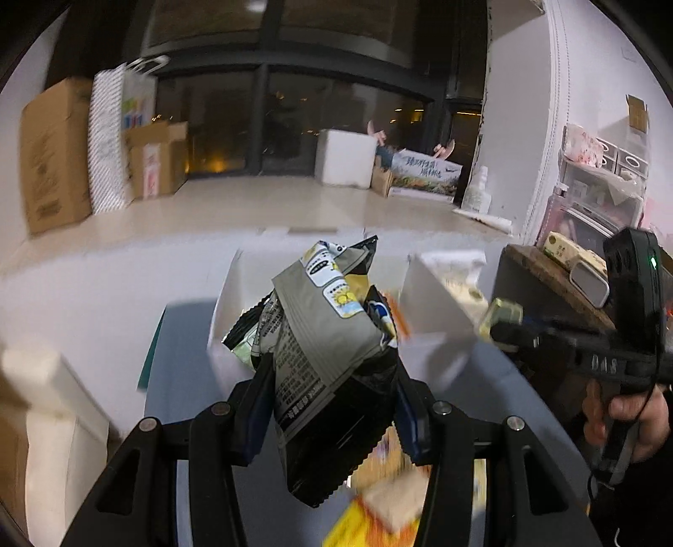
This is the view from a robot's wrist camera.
how far away is the surface at (434, 277) from the camera in this shot
Round it.
36cm
Find the real distance, not the image one, between the crinkled grey-and-black foil snack bag at pixel (332, 361) and the surface at (445, 336). Round it.
20cm
Give me the range from the camera to the white rectangular storage box at pixel (437, 311). Round it.
35cm
